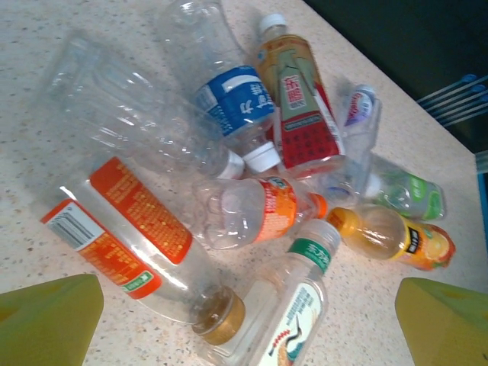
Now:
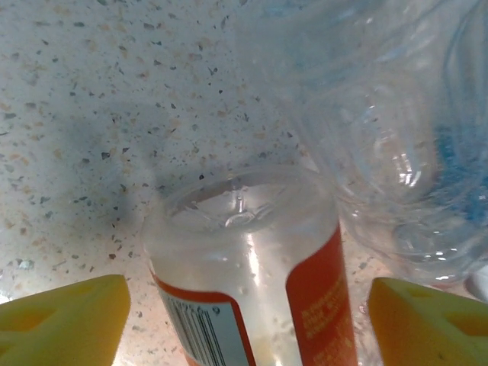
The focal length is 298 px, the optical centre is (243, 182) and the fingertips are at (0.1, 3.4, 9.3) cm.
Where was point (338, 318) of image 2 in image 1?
[133, 194]
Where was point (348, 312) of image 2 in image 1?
[145, 192]
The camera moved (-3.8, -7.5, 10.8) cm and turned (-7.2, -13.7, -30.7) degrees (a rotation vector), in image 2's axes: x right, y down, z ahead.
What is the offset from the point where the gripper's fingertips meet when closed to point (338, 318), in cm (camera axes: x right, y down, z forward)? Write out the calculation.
Match in image 1: (133, 194)
Lens distortion: small
Without the rotation = (133, 194) rotated by (7.2, 13.7, 30.7) degrees = (223, 121)
Disparity in y = 121 - 318 = -197 px
Pixels from centre = 121 - 182 = -61 px
Depth = (focal length × move down - pixels from centre × move ahead) / disparity = (298 × (-7.5) - (-61) × 10.8) / (-197) = (-2235 - (-658.8)) / (-197) = -1576.2 / (-197) = 8.0 cm
Right of the camera = (x - centre x) × depth / focal length = (338 - 243) × 8.0 / 298 = 2.6 cm
Down from the camera = (y - centre y) × depth / focal length = (318 - 182) × 8.0 / 298 = 3.7 cm
Offset = (right, down, depth) - fingertips = (2.6, 3.7, 8.0) - (0.1, 3.4, 9.3) = (2.5, 0.3, -1.3) cm
Between the fingers? maybe
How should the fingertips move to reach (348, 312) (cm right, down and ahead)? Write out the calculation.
Match in image 1: (145, 192)
Lens distortion: small
Without the rotation = (145, 192) rotated by (7.2, 13.7, 30.7) degrees = (234, 125)
Disparity in y = 125 - 312 = -187 px
Pixels from centre = 125 - 182 = -57 px
Depth = (focal length × move down - pixels from centre × move ahead) / disparity = (298 × (-7.5) - (-57) × 10.8) / (-187) = (-2235 - (-615.6)) / (-187) = -1619.4 / (-187) = 8.7 cm
Right of the camera = (x - centre x) × depth / focal length = (348 - 243) × 8.7 / 298 = 3.1 cm
Down from the camera = (y - centre y) × depth / focal length = (312 - 182) × 8.7 / 298 = 3.8 cm
Offset = (right, down, depth) - fingertips = (3.1, 3.8, 8.7) - (0.1, 3.4, 9.3) = (3.0, 0.4, -0.6) cm
Between the fingers? maybe
